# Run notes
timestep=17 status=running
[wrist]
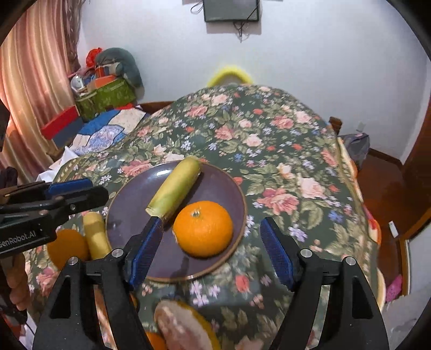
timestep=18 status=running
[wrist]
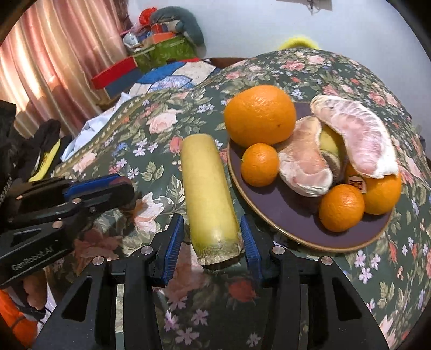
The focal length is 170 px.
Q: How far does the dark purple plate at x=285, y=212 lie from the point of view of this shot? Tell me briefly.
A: Roughly 117 mm from the viewpoint.
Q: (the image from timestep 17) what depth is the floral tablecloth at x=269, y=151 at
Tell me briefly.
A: About 328 mm from the camera.
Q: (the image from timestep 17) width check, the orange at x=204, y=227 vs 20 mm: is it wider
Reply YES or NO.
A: YES.
